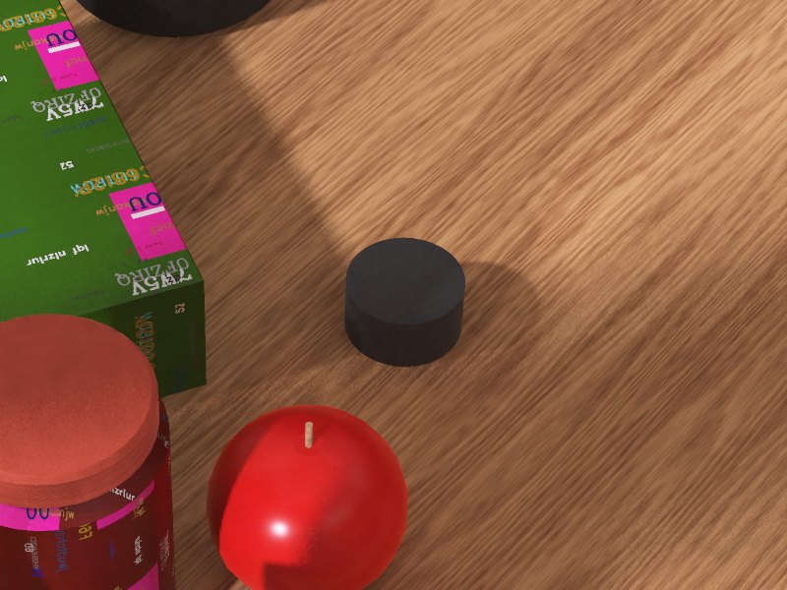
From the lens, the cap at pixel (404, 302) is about 0.99 m away.
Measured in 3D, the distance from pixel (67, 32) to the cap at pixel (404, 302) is 0.17 m.
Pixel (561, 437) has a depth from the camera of 0.98 m.
